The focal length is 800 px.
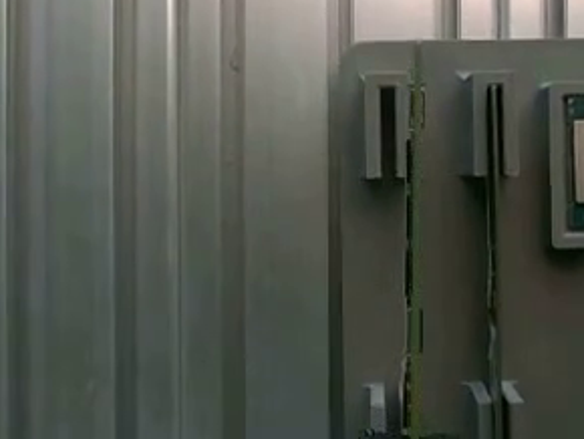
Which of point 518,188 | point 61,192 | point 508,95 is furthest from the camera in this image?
point 61,192

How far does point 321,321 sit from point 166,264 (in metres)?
0.060

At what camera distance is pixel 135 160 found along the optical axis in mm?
298

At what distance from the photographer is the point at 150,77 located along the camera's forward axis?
0.296m

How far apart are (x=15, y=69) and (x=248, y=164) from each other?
9.3 centimetres

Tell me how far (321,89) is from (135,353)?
0.387ft

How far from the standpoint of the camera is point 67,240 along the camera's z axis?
301 millimetres

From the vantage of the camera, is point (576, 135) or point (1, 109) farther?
point (1, 109)

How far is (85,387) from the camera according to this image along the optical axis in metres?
0.303

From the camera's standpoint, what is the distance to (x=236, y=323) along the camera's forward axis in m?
0.297

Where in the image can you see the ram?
(411, 254)

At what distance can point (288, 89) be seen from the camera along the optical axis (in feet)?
0.956

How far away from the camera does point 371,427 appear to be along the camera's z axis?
0.281 m

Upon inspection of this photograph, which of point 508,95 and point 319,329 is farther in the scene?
point 319,329

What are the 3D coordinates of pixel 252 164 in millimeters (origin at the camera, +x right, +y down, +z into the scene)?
(-14, -21, 294)

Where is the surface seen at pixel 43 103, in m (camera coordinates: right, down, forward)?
(-0.091, -0.043, 0.299)

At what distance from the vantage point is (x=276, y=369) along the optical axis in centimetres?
29.6

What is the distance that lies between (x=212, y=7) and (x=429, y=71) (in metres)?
0.084
